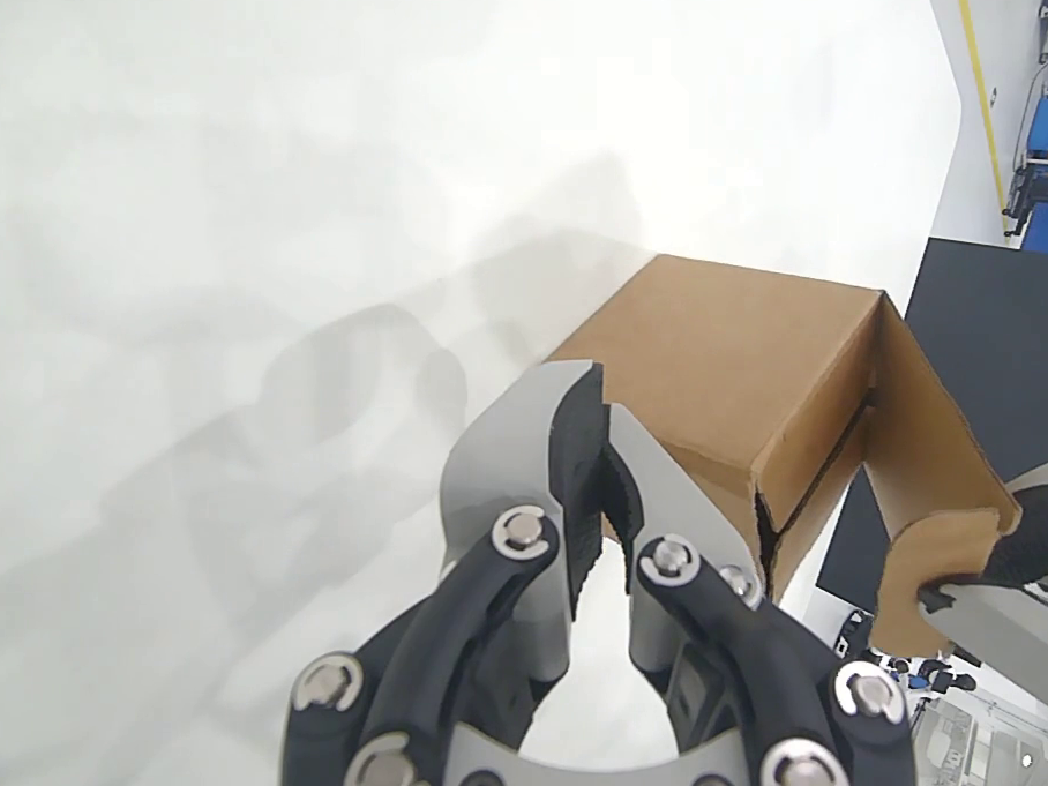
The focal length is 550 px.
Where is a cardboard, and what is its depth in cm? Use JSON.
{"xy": [771, 383], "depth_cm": 14.9}
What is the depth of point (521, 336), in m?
0.169
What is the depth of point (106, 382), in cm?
9.4
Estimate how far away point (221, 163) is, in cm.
9.8
